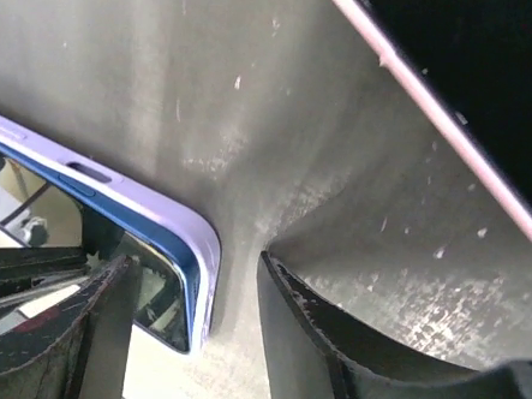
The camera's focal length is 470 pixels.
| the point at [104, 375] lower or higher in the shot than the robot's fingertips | lower |
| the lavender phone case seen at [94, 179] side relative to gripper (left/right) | left |
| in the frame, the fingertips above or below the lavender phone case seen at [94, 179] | below |
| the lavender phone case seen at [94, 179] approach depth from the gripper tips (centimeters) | 3 |
